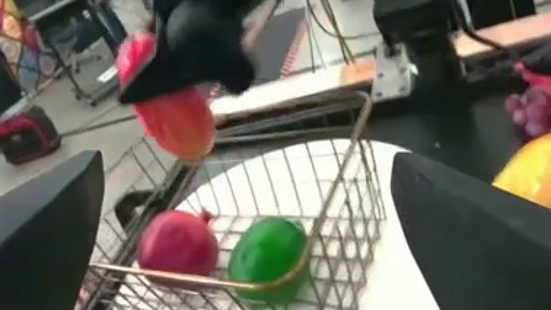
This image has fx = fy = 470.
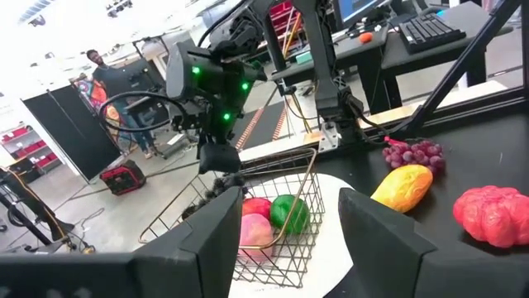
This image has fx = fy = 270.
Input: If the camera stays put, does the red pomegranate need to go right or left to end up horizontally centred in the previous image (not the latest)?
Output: right
